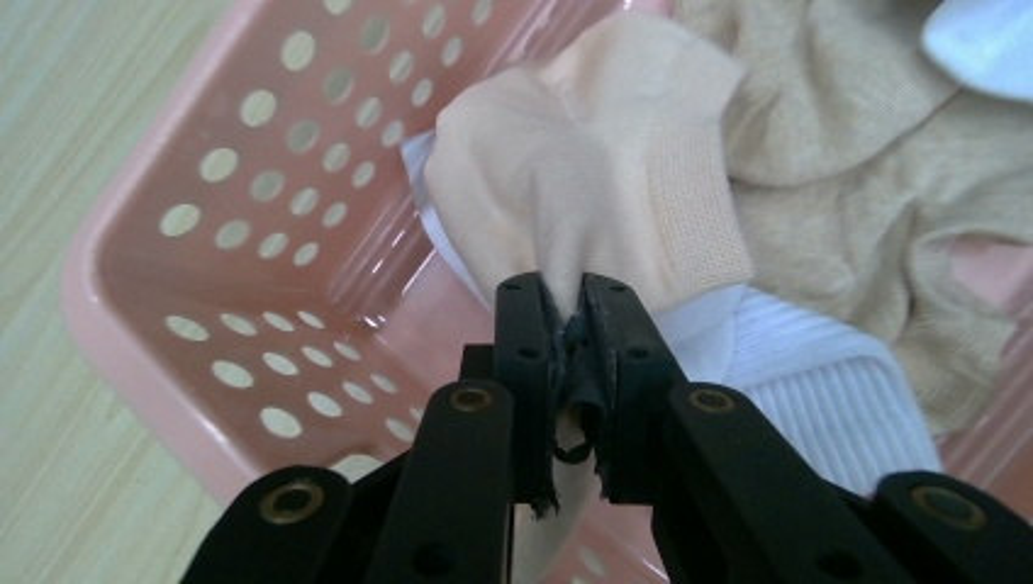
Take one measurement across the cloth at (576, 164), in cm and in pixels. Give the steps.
True size ~ 7.2 cm
Edges: (426, 172), (721, 158)
Size in pixels = sqrt((721 - 426)**2 + (172 - 158)**2) = 295 px
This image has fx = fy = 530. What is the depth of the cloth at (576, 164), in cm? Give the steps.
Depth = focal length * true size / size in pixels = 530 * 7.2 / 295 = 12.9 cm
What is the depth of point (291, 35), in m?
0.110
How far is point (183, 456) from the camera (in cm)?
9.7
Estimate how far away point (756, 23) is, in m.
0.147
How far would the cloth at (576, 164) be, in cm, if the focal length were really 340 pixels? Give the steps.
Depth = focal length * true size / size in pixels = 340 * 7.2 / 295 = 8.3 cm
